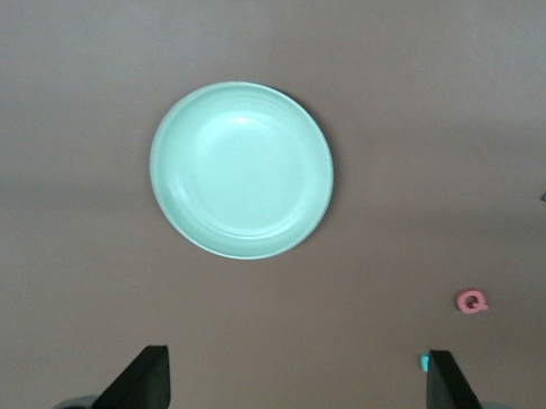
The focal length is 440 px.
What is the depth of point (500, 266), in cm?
54.8
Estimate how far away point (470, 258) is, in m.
0.544
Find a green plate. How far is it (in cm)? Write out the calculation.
Pixel: (241, 169)
Endpoints: (151, 170), (332, 170)
Size in pixels = 332 − 151 = 181 px
Actual size ≈ 20.0 cm
Distance = focal length × actual size / size in pixels = 440 × 20.0 / 181 = 48.6 cm
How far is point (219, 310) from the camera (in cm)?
56.1
